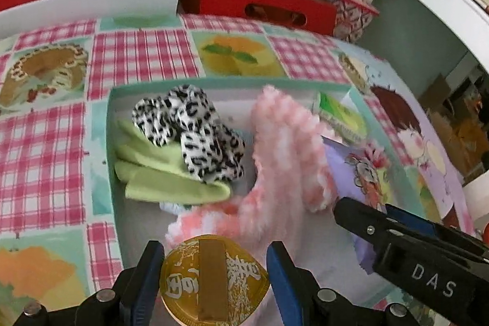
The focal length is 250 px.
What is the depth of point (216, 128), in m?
0.15
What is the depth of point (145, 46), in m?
0.27
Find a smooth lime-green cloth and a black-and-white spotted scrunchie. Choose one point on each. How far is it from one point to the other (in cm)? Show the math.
Smooth lime-green cloth: pixel (155, 175), depth ≈ 16.5 cm
Black-and-white spotted scrunchie: pixel (213, 151), depth ≈ 14.7 cm
Offset across the image ≈ 4.0 cm
Depth offset = 16.5 - 14.7 = 1.8 cm
Total distance = √(offset across the image² + depth offset²) = √(4.0² + 1.8²) = 4.4 cm
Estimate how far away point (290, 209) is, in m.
0.16
